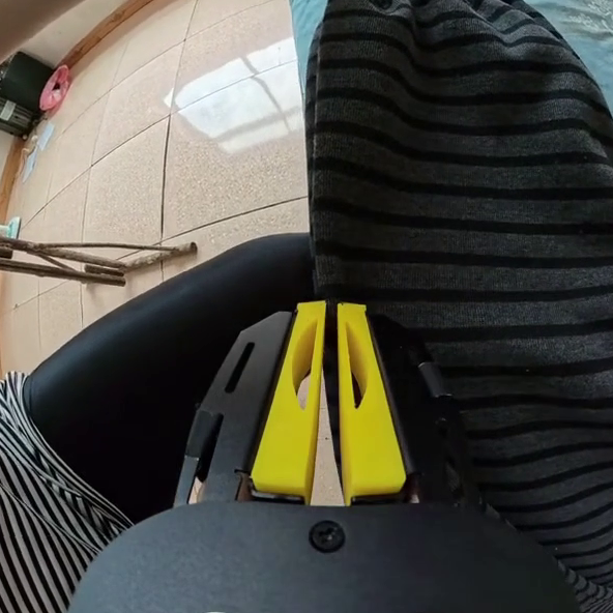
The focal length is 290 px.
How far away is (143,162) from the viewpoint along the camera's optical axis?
106.3cm

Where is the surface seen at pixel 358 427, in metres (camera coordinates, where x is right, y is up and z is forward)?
(0.013, -0.031, 0.071)

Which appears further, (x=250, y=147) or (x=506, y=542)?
(x=250, y=147)

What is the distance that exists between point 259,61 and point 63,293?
144.7cm

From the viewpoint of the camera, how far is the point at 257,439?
6.8 centimetres

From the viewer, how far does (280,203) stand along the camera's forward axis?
85.0 centimetres

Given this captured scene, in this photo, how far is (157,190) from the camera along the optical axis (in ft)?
3.344

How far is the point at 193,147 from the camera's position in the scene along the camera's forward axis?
97.5cm

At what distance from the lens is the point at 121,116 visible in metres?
1.164

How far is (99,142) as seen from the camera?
3.966ft

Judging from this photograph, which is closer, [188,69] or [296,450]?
[296,450]

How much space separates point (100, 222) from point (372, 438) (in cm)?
150.5

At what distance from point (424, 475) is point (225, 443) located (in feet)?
0.160

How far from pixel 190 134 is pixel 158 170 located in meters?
0.190

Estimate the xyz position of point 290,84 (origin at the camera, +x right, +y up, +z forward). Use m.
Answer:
(-0.066, 0.782, 0.860)

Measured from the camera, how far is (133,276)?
104.2 cm

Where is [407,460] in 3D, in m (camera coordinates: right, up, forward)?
(0.024, -0.037, 0.062)

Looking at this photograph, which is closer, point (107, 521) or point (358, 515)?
point (358, 515)

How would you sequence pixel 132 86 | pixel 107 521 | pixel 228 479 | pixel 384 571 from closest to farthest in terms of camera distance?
pixel 384 571 → pixel 228 479 → pixel 107 521 → pixel 132 86

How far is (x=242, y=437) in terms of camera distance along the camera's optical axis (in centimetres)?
6.8

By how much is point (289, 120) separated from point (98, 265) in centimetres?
88.4

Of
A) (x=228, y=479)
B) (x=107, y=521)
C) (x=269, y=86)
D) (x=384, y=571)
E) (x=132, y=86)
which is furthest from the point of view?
(x=132, y=86)

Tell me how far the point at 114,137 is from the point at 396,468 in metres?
1.746
